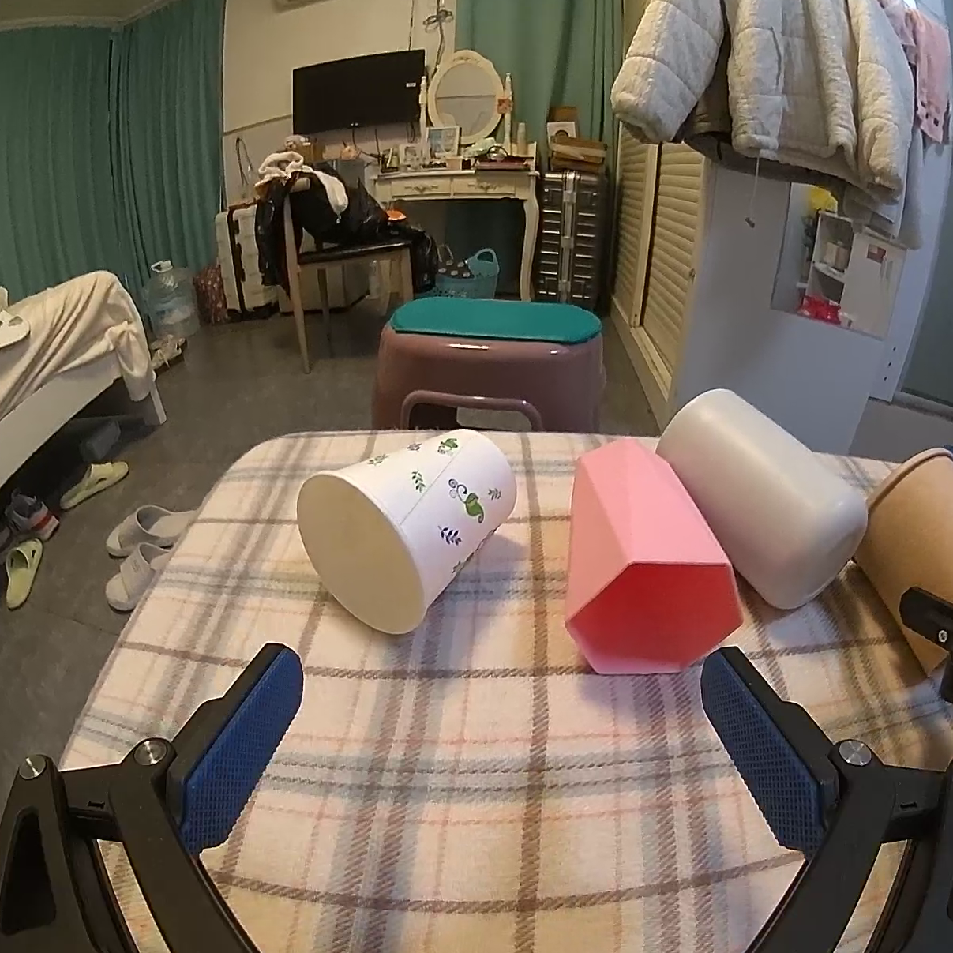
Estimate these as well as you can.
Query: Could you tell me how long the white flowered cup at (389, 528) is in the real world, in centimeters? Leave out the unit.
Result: 9.3
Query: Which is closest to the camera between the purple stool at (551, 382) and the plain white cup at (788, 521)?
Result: plain white cup
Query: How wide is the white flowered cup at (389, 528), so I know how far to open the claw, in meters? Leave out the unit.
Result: 0.058
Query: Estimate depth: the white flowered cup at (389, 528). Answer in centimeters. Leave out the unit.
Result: 16.1
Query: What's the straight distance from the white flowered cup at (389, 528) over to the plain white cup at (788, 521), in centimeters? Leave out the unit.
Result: 15.8
